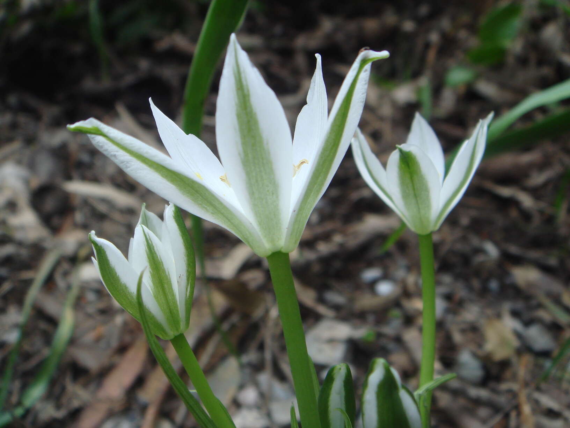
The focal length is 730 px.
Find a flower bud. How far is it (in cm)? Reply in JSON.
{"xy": [157, 269], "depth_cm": 9.0}
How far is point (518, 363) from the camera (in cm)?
15.5
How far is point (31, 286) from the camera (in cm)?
18.2
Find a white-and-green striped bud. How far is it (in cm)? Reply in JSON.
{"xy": [422, 175], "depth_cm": 9.8}
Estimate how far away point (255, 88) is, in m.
0.079
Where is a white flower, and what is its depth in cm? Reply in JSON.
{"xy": [248, 153], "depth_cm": 8.2}
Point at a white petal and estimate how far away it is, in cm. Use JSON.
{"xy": [255, 144], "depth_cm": 8.2}
